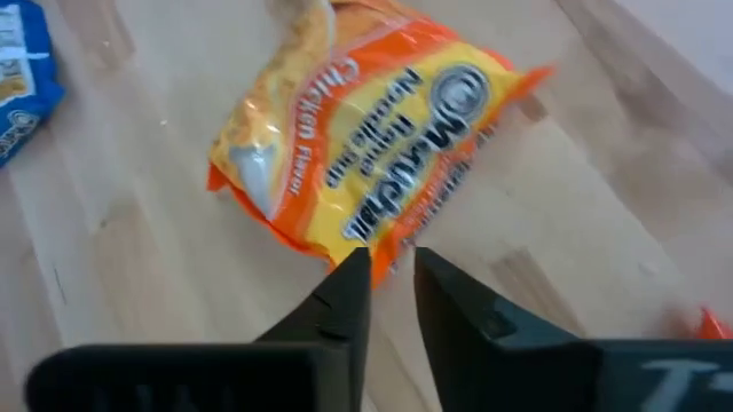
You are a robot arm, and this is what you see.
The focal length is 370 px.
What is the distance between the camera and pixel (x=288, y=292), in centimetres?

19.4 centimetres

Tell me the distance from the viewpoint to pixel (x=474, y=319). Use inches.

2.6 inches

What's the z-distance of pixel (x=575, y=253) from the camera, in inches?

6.3 inches

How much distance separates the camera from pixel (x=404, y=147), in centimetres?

15.5 centimetres

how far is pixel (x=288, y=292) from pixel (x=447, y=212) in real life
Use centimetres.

9.1 centimetres

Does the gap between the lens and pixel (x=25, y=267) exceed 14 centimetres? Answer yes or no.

yes

